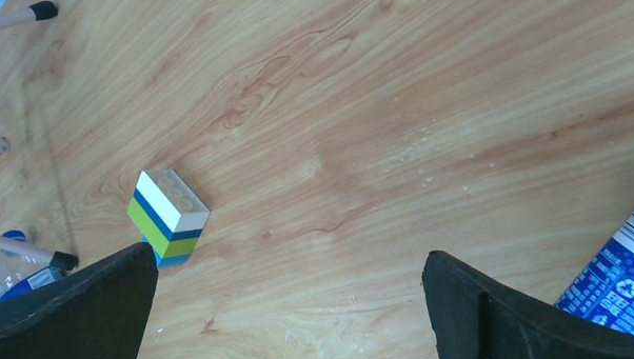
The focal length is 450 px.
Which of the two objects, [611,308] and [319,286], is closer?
[611,308]

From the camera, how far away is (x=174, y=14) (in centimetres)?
40.8

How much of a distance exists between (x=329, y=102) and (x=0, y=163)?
0.585 metres

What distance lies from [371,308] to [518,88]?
0.522 feet

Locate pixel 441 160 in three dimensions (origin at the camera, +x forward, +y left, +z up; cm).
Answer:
(26.7, -7.3, 1.1)

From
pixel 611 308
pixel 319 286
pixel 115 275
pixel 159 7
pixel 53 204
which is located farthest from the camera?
pixel 53 204

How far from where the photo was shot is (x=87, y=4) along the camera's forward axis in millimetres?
496

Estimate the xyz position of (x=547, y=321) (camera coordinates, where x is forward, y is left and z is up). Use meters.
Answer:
(0.082, -0.042, -0.026)

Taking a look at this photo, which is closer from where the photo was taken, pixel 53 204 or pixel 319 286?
pixel 319 286

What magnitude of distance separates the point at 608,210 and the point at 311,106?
0.189 meters

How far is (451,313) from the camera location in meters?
0.118

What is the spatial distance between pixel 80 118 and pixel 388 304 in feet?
1.361

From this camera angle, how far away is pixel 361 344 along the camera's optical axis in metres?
0.299

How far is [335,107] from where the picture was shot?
1.016 ft

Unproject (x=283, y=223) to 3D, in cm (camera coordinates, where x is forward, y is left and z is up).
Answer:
(33.7, 2.5, -3.3)

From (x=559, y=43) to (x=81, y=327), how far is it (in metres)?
0.241

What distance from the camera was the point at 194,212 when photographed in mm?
372

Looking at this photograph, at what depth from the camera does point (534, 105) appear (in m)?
0.238

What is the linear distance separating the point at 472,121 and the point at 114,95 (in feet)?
1.214

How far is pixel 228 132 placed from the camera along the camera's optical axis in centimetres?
37.1

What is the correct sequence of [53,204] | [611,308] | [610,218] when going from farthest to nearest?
[53,204] > [610,218] > [611,308]

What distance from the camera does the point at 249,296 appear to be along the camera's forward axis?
36.0 cm

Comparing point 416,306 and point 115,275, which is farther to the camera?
point 416,306
